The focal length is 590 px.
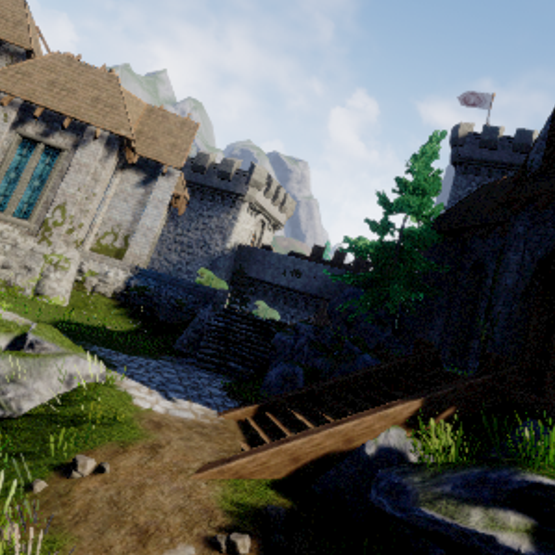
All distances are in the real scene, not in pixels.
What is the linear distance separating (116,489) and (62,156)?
21.7 m

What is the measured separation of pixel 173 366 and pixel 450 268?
11.5 m

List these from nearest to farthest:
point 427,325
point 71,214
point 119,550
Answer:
1. point 119,550
2. point 427,325
3. point 71,214

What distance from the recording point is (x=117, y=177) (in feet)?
102

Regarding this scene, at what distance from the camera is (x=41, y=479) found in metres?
9.49

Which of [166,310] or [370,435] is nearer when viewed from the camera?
[370,435]

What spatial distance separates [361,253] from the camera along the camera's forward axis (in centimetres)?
2482

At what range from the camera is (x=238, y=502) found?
9365mm

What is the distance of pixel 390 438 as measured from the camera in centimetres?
951

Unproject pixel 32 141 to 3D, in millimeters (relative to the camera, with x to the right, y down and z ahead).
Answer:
(-10777, -6311, 27846)

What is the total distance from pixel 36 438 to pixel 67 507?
2.11 m

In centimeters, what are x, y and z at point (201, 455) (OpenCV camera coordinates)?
(-108, 267, 1041)

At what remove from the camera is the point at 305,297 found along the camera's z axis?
50152mm

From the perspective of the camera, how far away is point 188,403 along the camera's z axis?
13.3 m

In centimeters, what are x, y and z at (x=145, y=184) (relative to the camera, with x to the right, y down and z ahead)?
(-661, -503, 3168)

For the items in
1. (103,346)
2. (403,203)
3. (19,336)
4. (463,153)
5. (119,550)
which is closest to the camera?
(119,550)

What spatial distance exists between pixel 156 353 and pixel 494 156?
3221 cm

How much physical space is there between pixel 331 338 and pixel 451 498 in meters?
10.9

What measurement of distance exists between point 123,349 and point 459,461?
43.2ft

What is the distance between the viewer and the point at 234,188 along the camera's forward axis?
52.6 meters

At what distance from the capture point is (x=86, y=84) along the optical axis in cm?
2889

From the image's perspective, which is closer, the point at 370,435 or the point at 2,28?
the point at 370,435

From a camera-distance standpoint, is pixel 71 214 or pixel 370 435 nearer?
pixel 370 435
